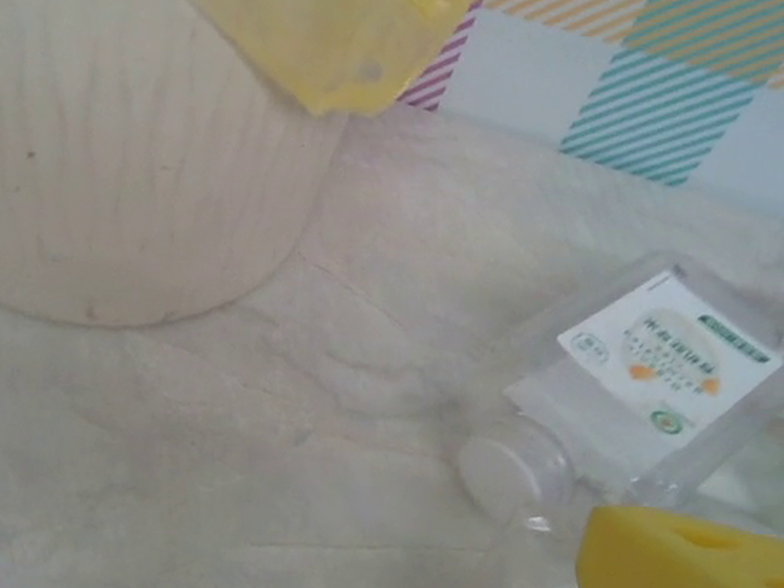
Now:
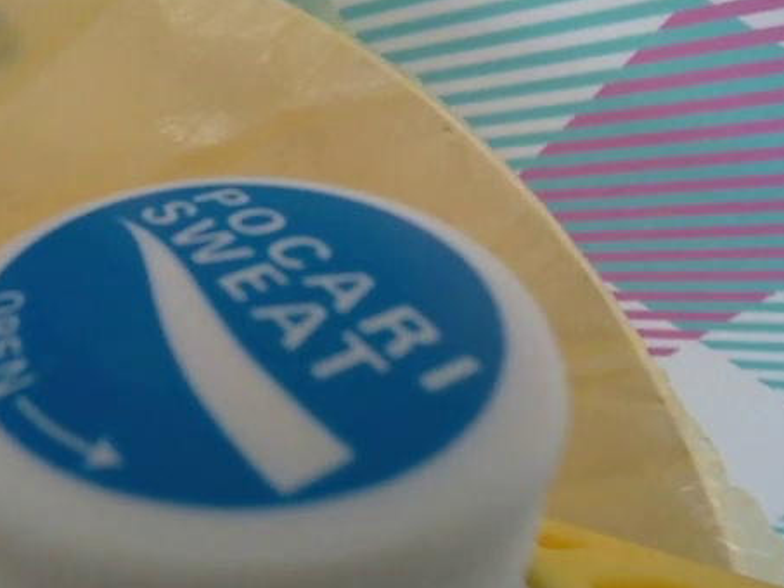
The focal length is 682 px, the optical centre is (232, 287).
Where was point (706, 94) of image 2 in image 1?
out of view
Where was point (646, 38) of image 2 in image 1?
out of view
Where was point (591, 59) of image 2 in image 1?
out of view
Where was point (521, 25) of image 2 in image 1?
out of view
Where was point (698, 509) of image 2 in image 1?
out of view
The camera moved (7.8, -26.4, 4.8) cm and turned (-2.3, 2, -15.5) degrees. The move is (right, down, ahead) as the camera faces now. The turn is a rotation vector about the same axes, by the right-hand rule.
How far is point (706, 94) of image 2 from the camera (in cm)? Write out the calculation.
Match in image 1: out of view, so can't triangulate
Depth ≈ 19.0 cm
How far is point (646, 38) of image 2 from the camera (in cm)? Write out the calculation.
Match in image 1: out of view, so can't triangulate
Depth ≈ 18.9 cm
